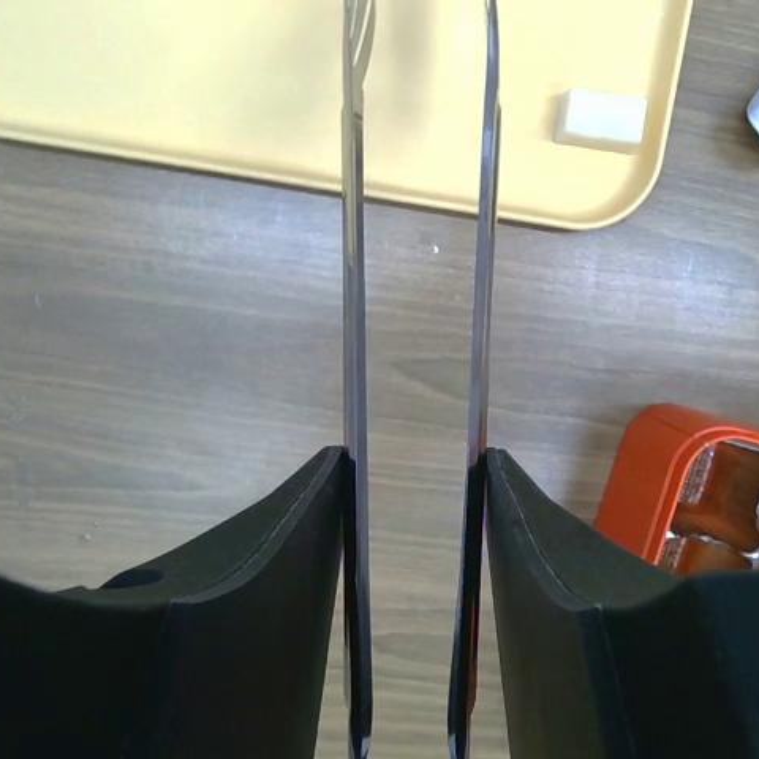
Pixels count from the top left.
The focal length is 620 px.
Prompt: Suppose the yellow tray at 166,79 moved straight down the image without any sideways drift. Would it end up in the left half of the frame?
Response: Yes

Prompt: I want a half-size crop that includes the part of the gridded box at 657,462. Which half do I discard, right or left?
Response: Left

